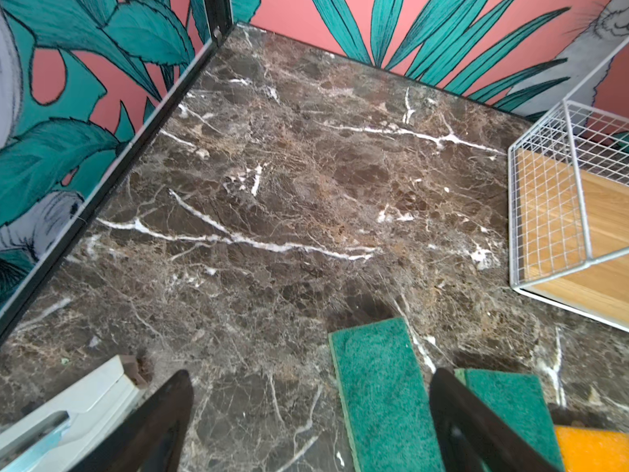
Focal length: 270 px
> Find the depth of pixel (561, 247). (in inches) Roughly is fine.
Roughly 12 inches.
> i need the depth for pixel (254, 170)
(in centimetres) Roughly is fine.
I'd estimate 32 centimetres.
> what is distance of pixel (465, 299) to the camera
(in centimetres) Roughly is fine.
29 centimetres.
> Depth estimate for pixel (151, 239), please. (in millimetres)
Roughly 269 millimetres.
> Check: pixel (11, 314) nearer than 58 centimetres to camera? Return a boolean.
true
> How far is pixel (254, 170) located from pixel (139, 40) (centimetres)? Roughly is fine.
Around 21 centimetres.
